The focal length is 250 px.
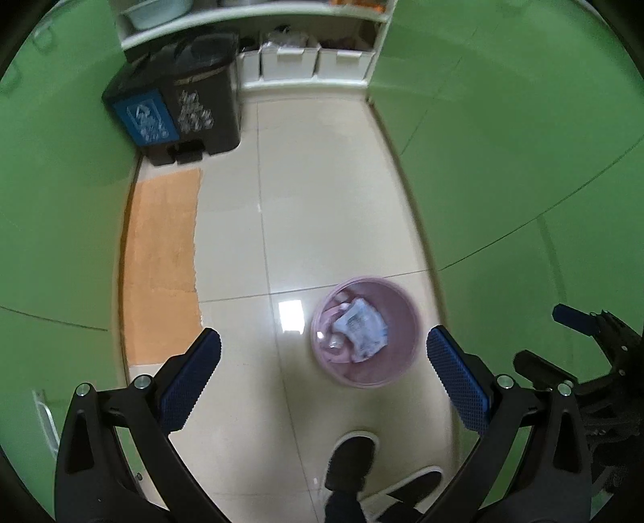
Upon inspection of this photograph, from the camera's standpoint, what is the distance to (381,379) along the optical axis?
0.425m

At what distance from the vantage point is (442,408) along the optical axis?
22.81 inches

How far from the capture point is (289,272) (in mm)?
654

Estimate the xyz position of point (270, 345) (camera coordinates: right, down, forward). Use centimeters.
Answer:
(-12.8, 21.4, 59.3)

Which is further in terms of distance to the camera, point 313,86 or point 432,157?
point 313,86

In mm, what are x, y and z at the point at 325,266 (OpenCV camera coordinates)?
(13, 14, 670)

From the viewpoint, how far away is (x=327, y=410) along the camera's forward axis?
1.824ft

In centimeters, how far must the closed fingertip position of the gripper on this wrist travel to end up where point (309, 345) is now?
50.7

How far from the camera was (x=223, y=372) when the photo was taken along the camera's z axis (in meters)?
0.556

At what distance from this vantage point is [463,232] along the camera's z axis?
0.512m

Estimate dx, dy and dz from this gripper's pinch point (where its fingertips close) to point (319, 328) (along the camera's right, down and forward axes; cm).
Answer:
(-0.4, 11.6, 40.9)

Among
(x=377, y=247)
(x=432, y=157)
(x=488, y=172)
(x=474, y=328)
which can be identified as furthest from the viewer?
(x=377, y=247)

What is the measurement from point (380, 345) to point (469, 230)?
1.108 ft

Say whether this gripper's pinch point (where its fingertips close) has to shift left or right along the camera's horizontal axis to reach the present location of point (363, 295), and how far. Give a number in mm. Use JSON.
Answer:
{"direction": "right", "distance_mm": 92}

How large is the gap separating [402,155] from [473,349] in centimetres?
61.8

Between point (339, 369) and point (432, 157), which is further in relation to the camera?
point (432, 157)

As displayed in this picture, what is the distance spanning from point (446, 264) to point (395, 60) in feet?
2.216

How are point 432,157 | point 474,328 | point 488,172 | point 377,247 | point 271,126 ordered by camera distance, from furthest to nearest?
point 271,126 → point 377,247 → point 432,157 → point 474,328 → point 488,172

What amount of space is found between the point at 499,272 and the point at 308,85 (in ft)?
3.070

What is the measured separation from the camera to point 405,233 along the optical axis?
729 mm

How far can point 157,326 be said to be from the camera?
0.563m

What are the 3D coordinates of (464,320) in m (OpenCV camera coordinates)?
(0.361, 0.151, 0.536)

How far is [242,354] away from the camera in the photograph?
57.7cm

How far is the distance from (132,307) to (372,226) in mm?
765

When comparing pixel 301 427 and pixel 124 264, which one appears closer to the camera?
pixel 301 427

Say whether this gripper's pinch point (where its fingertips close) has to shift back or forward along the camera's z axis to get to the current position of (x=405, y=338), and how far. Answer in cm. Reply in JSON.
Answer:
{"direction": "forward", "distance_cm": 34.7}

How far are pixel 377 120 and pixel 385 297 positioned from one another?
74.9 centimetres
